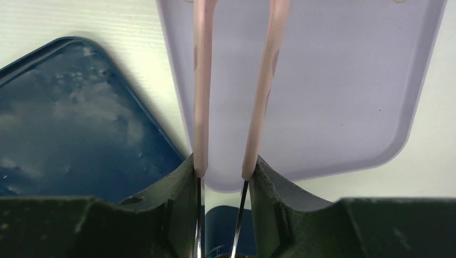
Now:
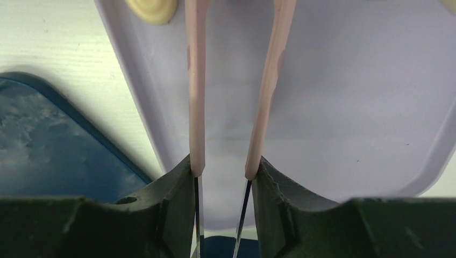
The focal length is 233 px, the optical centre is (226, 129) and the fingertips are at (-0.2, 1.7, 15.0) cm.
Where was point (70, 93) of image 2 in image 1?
[116, 56]
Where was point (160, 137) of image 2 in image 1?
[187, 107]
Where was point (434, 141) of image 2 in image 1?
[399, 104]
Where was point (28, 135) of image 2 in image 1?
[78, 91]
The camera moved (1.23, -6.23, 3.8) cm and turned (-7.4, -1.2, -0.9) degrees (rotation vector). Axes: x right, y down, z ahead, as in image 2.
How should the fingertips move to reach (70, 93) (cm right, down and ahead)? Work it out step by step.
Match in image 1: (116, 56)
Lens distortion: small
Corrected for the turn = (116, 56) rotated by (7.4, 1.2, 0.9) degrees = (118, 20)
Shift in y = 20 - 93 = -73 px
Pixels from centre = 20 - 129 = -109 px
Depth = (focal length · move down - pixels from centre · move ahead) / shift = (233 · (-6.23) - (-109) · 3.8) / (-73) = (-1451.59 - (-414.2)) / (-73) = -1037.39 / (-73) = 14.2 cm
Right of the camera = (x - centre x) · depth / focal length = (70 - 226) · 14.2 / 233 = -9.5 cm
Down from the camera = (y - centre y) · depth / focal length = (93 - 129) · 14.2 / 233 = -2.2 cm
From the fingertips = (right, down, depth) - fingertips = (-9.5, -2.2, 14.2) - (-0.2, 1.7, 15.0) = (-9.3, -3.9, -0.8) cm
Between the fingers? no
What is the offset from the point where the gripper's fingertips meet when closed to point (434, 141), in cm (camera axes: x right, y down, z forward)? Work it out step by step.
Match in image 1: (399, 104)
Lens distortion: small
Corrected for the turn = (399, 104) rotated by (7.4, 1.2, 0.9) degrees = (411, 75)
Shift in y = 75 - 141 = -66 px
Pixels from centre = 75 - 129 = -54 px
Depth = (focal length · move down - pixels from centre · move ahead) / shift = (233 · (-6.23) - (-54) · 3.8) / (-66) = (-1451.59 - (-205.2)) / (-66) = -1246.39 / (-66) = 18.9 cm
Right of the camera = (x - centre x) · depth / focal length = (434 - 226) · 18.9 / 233 = 16.9 cm
Down from the camera = (y - centre y) · depth / focal length = (141 - 129) · 18.9 / 233 = 1.0 cm
From the fingertips = (right, down, depth) - fingertips = (16.9, 1.0, 18.9) - (-0.2, 1.7, 15.0) = (17.1, -0.7, 3.9) cm
Between the fingers? no
